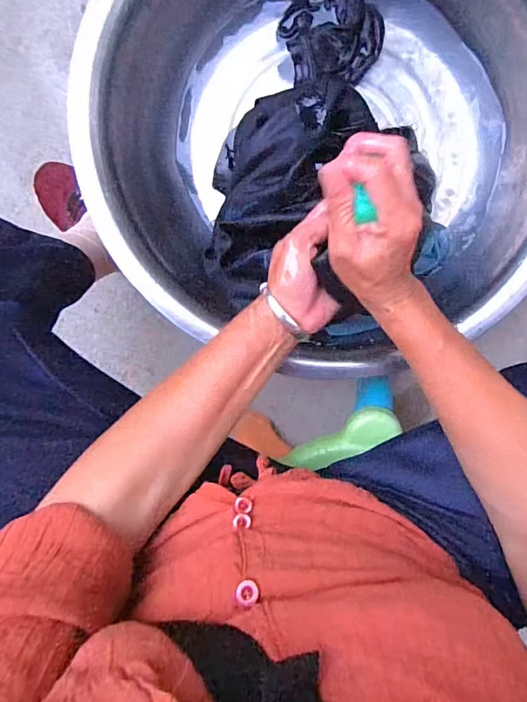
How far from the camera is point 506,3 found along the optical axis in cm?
44.6

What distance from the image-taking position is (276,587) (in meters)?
0.266

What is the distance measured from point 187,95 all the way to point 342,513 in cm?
54.1

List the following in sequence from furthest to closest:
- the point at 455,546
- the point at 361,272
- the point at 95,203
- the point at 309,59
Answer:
the point at 309,59 > the point at 95,203 > the point at 455,546 > the point at 361,272

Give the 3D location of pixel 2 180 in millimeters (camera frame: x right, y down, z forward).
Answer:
(-399, -273, 735)

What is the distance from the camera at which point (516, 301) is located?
466mm

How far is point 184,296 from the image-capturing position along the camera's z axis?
52.9 cm

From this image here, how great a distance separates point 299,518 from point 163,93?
0.514m

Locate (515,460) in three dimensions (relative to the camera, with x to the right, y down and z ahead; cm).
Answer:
(17.3, 7.3, 30.5)

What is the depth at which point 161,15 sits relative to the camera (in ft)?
1.634

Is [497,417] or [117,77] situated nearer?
[497,417]

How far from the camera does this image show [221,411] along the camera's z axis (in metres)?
0.353

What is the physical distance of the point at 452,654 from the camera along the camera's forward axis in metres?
0.211

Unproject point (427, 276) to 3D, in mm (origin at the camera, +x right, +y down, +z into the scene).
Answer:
(225, -105, 587)

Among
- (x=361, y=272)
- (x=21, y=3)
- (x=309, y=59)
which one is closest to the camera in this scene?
(x=361, y=272)

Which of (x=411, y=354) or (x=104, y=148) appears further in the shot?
(x=104, y=148)

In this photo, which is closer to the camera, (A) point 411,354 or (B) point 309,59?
(A) point 411,354

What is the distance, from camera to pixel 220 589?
0.917 feet

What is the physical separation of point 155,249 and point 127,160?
0.115 metres

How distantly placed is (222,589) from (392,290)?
20.9cm

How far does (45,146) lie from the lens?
0.722 metres

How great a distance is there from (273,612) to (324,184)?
9.51 inches

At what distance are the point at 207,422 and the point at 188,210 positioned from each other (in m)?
0.352
